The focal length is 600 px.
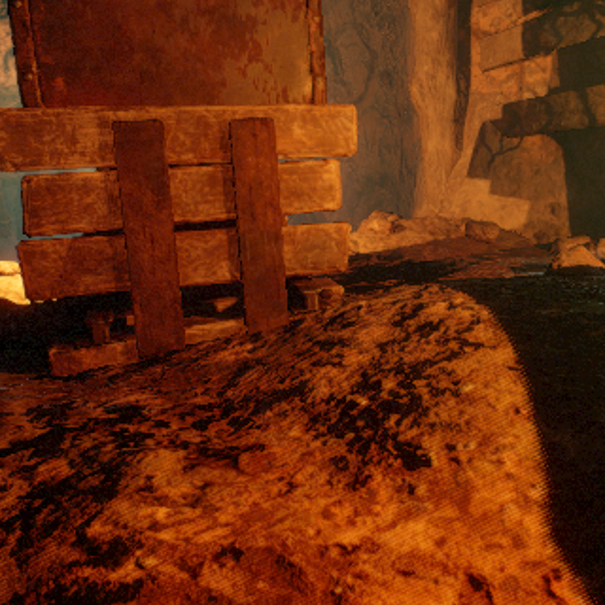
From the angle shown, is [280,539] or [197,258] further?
[197,258]

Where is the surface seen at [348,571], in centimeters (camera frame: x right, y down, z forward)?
(8, 42, 101)

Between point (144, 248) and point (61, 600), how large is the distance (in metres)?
1.34

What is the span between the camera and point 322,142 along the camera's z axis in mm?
2259

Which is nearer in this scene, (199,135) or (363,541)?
(363,541)

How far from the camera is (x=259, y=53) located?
224 cm

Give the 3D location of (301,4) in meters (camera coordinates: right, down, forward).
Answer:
(0.00, -1.14, 2.24)

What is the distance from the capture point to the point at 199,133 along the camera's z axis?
2.14 metres

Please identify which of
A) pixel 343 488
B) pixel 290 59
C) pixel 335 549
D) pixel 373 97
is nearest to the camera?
pixel 335 549

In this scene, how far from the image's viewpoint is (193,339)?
2.32m

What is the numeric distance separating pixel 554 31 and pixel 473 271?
1.69 m

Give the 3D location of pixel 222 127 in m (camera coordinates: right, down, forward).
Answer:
(-0.27, -0.62, 2.16)

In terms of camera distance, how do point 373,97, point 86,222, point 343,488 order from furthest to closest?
1. point 373,97
2. point 86,222
3. point 343,488

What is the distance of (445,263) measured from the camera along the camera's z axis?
366 cm

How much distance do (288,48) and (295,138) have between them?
365 millimetres

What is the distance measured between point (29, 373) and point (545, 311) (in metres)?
1.75

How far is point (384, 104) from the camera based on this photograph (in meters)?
6.99

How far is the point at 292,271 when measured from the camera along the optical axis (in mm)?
2355

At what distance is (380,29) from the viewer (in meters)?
6.51

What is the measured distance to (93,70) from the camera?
6.99 feet

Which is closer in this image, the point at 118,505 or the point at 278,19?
the point at 118,505

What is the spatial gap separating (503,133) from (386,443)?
135 inches

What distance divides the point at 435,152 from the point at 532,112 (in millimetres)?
922
